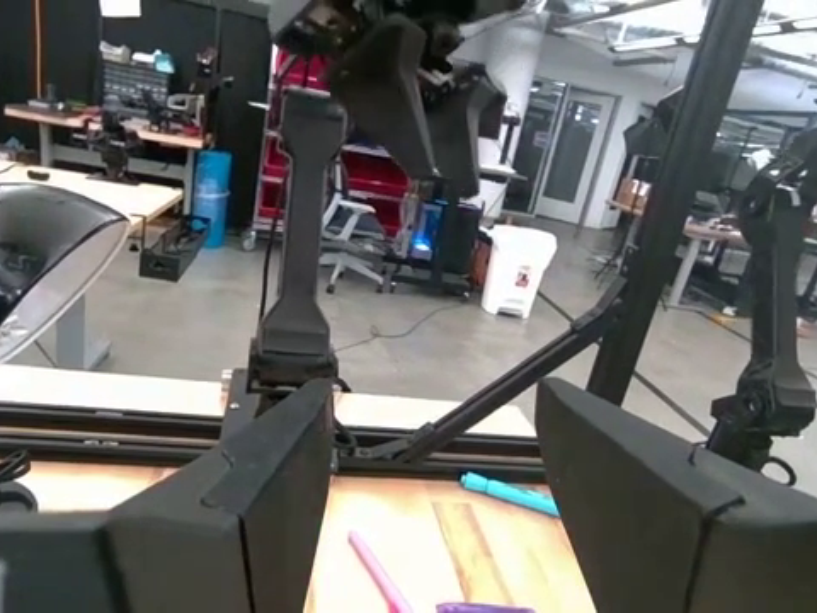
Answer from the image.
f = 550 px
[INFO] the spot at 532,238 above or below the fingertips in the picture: above
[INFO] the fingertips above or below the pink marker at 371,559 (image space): above
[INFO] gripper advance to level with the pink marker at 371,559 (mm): 293
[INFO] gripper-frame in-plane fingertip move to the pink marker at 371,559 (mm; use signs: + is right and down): [-27, 324]
